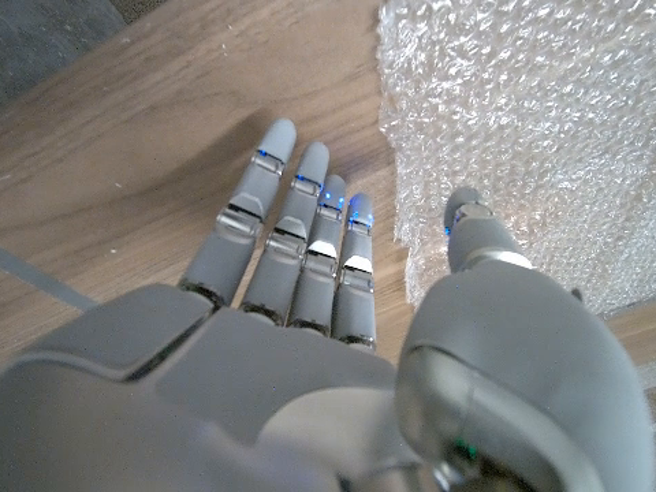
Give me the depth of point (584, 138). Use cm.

Approximately 19.8cm.

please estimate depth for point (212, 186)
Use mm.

Approximately 197mm.

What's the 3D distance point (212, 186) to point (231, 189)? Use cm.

Approximately 1.1cm.

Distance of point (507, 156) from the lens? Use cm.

Approximately 20.2cm.

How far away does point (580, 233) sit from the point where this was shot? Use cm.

Approximately 26.1cm.

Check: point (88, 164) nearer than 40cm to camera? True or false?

True.

